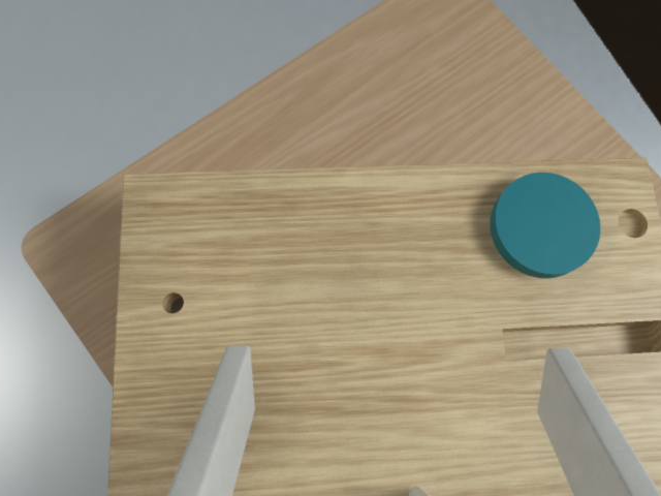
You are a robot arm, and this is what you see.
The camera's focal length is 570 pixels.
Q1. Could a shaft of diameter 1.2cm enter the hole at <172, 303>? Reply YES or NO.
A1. NO

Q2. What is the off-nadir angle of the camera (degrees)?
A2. 15

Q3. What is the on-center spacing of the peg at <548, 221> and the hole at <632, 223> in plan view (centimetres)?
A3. 3.9

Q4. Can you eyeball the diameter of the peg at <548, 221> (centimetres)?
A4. 4.2

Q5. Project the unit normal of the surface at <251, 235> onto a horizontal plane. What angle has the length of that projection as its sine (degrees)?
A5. 0

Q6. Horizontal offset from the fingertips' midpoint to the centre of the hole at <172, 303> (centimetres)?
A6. 8.1

